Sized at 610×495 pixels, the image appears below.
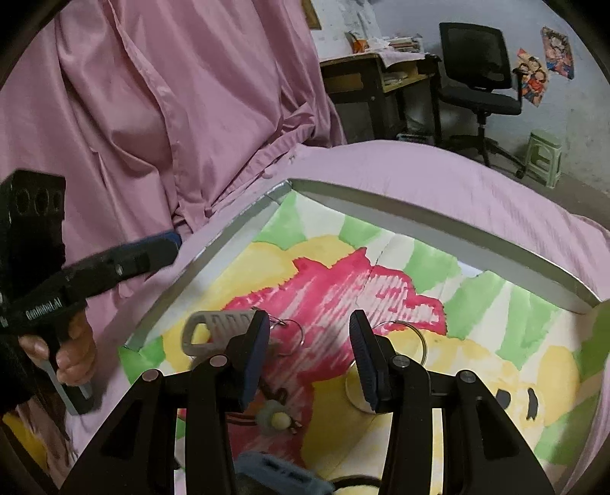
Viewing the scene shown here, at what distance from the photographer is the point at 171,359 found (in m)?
0.166

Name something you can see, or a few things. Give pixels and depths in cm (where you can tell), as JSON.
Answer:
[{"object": "small wire ring", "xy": [300, 335]}, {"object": "pink curtain", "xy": [153, 95], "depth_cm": 30.4}, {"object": "shallow grey tray", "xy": [419, 225], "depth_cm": 18.4}, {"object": "blue watch", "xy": [278, 476]}]

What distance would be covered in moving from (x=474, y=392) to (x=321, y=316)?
12.4 cm

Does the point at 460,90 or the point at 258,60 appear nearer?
the point at 258,60

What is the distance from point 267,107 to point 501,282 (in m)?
0.736

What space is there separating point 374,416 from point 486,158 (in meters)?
1.526

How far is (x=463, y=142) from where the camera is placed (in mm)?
1174

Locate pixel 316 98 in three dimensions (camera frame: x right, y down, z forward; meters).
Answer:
(0.035, -0.558, 0.688)

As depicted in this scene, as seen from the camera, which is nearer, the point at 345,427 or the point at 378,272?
the point at 345,427

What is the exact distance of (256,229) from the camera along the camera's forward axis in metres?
0.241

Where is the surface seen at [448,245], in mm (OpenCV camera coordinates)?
(120, -9, 171)

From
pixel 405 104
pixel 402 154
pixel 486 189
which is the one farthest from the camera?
pixel 405 104

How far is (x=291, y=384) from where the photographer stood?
0.463ft

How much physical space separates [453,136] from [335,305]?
5.784 ft

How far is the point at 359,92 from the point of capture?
2.146 ft

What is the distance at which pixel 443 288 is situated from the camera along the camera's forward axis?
0.157 metres

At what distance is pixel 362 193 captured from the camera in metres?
0.207

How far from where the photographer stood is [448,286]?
156 mm
